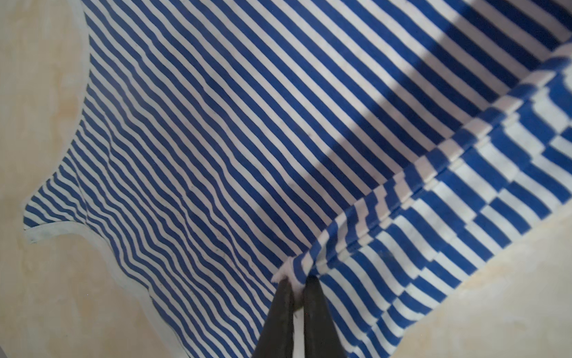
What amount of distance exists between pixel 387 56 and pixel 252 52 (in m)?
0.079

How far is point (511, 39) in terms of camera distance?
0.310 feet

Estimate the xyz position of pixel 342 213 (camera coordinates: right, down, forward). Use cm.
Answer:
(3.3, 1.8, 13.2)

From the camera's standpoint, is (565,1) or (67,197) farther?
(67,197)

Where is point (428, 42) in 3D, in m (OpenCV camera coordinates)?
(0.070, -0.063, 0.106)

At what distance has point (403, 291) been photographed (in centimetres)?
12.5

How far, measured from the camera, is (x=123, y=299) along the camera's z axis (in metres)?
0.220

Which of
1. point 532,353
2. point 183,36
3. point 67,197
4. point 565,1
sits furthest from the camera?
point 67,197

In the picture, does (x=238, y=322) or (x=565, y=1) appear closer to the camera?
(x=565, y=1)

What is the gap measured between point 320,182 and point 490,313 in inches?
4.25

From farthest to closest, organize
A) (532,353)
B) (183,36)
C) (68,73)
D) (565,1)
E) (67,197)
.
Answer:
(67,197) → (68,73) → (183,36) → (532,353) → (565,1)

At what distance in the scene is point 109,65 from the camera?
183 mm

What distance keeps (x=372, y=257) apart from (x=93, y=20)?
258 millimetres

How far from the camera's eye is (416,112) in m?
0.114

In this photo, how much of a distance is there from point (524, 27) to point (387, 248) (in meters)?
0.112

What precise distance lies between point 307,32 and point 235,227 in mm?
124

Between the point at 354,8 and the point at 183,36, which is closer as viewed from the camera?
the point at 354,8

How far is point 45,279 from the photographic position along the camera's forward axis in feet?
0.846

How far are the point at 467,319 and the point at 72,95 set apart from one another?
1.056 feet

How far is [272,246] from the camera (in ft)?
0.515

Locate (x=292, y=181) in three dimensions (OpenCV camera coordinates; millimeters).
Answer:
(5, 1, 144)

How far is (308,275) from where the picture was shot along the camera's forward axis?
0.093 m

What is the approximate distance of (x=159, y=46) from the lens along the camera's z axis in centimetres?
16.4
